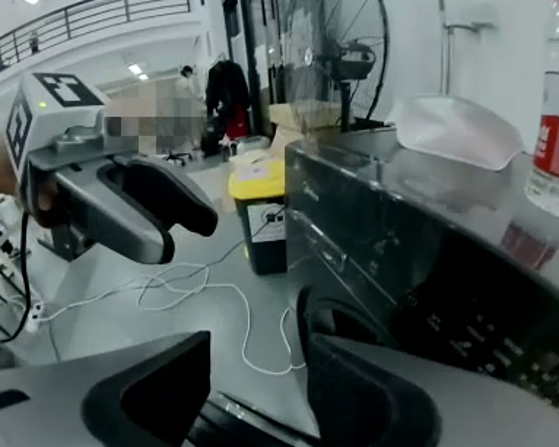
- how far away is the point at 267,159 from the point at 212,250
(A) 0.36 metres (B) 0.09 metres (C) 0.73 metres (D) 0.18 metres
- (C) 0.73 metres
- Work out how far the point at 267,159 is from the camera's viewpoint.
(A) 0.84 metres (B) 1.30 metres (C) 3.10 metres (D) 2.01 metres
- (B) 1.30 metres
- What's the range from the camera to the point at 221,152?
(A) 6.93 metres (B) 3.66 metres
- (B) 3.66 metres
